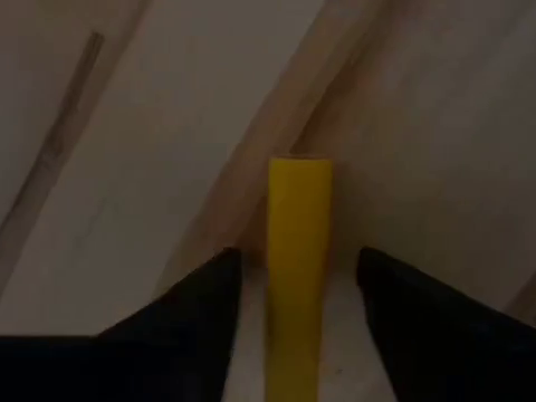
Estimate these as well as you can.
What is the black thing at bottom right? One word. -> Gripper
What's the vertical misalignment between the gripper heading and the yellow bar at (x=299, y=262), seen in the wrist cam? Tell me briefly. -> Looks like 0.6 in up.
Compute the depth of the yellow bar at (x=299, y=262) in camera coordinates. Tell me briefly. -> 3.3 in, roughly.
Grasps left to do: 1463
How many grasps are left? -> There are 1463 grasps left to do.
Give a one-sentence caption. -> A yellow bar sits between two black gripper fingers above a dim, wood-like surface.
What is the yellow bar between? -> The yellow bar is between two black gripper fingers.
